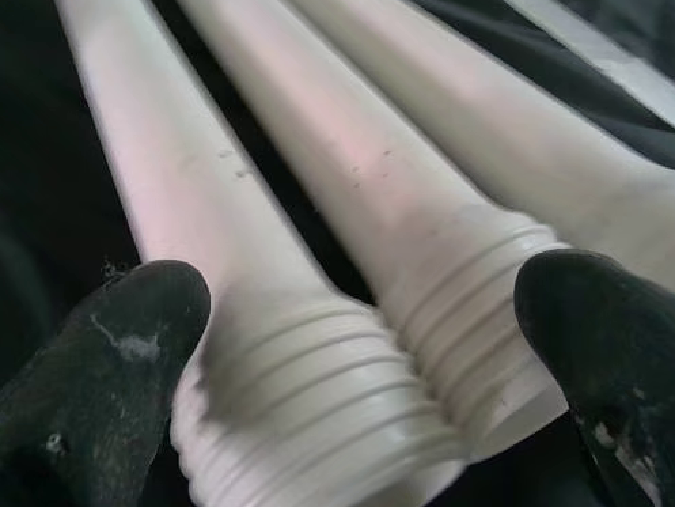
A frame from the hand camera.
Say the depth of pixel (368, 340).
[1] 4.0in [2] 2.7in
[1]
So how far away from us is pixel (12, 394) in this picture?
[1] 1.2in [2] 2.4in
[2]
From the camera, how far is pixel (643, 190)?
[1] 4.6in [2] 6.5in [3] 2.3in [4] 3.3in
[1]
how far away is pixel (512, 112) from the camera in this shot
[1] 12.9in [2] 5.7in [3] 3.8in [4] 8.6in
[2]
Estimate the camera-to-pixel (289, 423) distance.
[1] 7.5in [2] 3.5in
[2]
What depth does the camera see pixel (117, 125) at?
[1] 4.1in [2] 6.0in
[2]
